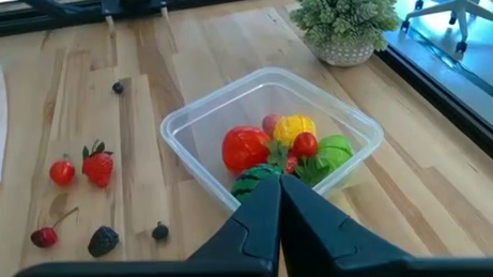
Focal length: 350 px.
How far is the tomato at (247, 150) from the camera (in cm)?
36.5
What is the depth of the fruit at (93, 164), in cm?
36.2
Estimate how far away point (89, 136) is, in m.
0.441
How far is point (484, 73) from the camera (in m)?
2.194
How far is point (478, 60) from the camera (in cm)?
230.3
